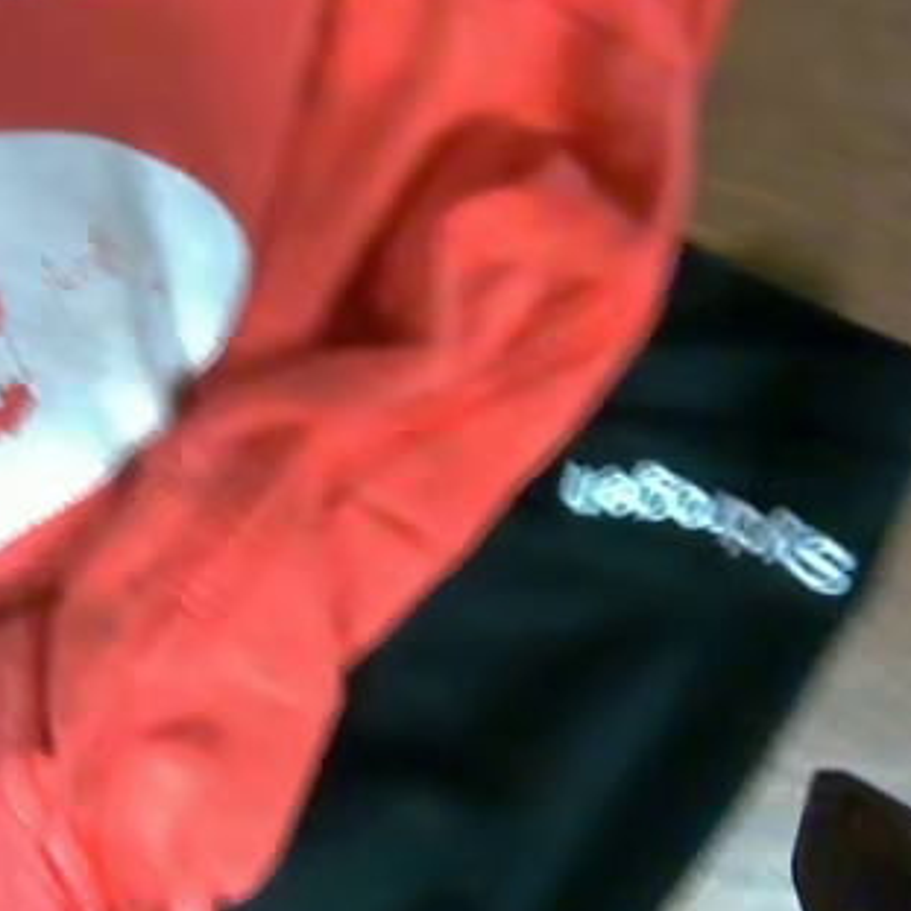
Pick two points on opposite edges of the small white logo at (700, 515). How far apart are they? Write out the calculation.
Real size ≈ 5.4 cm
Edge pixels: (563, 469), (857, 568)
Size in pixels = √((857 − 563)² + (568 − 469)²) = 310 px
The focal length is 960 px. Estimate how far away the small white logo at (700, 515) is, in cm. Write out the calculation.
Distance = focal length × real size / size in pixels = 960 × 5.4 / 310 = 16.7 cm
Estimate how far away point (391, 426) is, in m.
0.15
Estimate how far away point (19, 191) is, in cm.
13.5
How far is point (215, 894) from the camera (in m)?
0.16
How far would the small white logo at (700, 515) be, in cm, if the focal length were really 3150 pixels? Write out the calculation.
Distance = focal length × real size / size in pixels = 3150 × 5.4 / 310 = 54.9 cm
